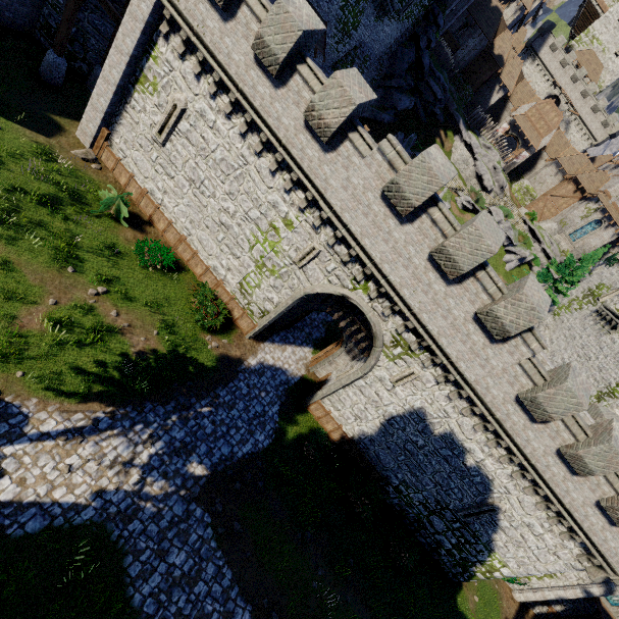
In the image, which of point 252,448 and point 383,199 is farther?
point 252,448

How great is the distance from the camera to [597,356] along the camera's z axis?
24.3 m

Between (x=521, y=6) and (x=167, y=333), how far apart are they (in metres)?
58.9

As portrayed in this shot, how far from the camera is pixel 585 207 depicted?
42.0m

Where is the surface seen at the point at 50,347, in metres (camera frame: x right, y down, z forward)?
(-8.79, 1.28, 11.25)

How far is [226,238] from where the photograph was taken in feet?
53.8

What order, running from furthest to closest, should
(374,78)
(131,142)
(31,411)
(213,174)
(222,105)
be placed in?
1. (374,78)
2. (131,142)
3. (213,174)
4. (222,105)
5. (31,411)

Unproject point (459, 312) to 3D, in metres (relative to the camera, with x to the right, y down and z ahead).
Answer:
(6.04, 0.12, 13.01)

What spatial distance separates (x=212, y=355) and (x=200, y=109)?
11070 mm

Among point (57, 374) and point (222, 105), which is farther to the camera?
point (222, 105)

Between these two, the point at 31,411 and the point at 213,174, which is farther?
the point at 213,174

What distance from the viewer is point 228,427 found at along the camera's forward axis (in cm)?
1436

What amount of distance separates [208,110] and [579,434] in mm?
20662

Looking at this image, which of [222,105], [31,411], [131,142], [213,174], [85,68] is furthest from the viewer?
[85,68]

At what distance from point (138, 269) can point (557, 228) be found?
168ft

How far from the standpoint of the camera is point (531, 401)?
12.9 metres

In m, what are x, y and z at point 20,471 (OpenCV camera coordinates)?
(-7.97, 4.48, 9.15)

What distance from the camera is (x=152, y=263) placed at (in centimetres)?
1589

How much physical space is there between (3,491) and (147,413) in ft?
13.7

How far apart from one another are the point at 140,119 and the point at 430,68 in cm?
3418

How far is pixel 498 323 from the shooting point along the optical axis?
12187 mm

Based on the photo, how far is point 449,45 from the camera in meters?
41.2

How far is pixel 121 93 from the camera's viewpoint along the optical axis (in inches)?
609
